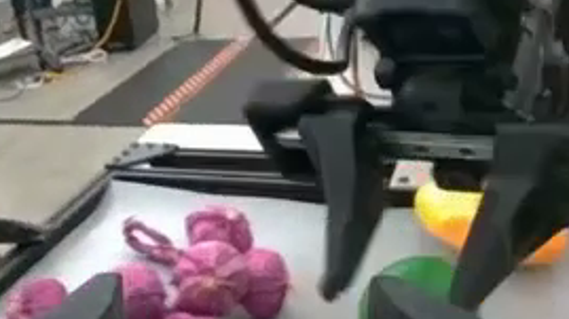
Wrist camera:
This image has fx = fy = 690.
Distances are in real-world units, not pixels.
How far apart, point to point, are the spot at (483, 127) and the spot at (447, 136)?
15 mm.
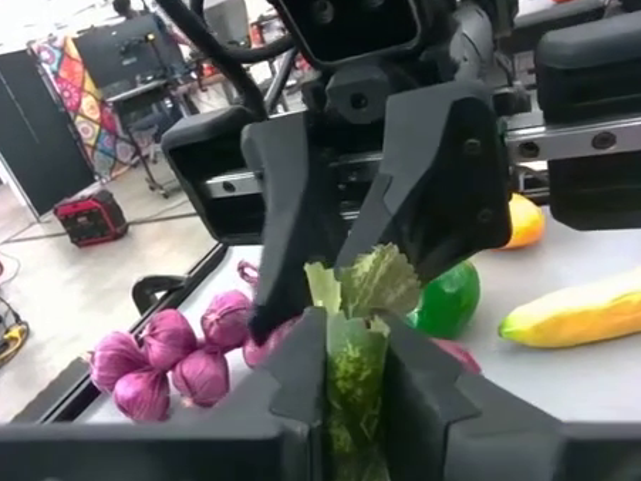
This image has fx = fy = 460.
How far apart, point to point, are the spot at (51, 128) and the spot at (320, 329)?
5476 mm.
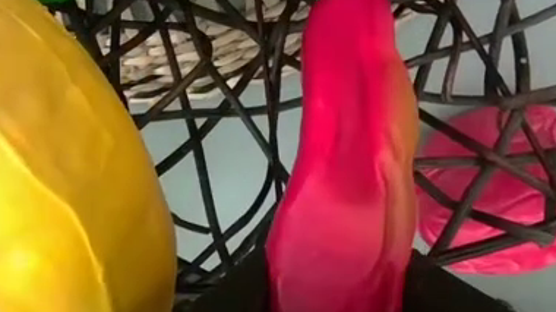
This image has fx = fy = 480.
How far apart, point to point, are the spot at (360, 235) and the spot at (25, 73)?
61 mm.
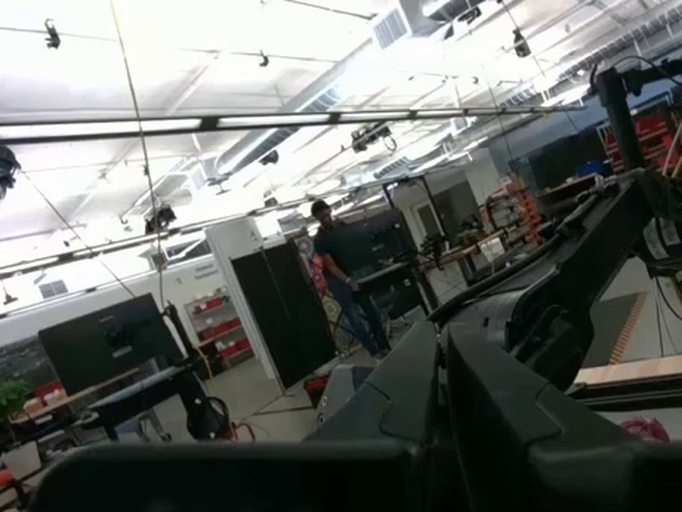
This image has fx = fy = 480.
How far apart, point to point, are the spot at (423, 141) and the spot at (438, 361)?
5575 mm.
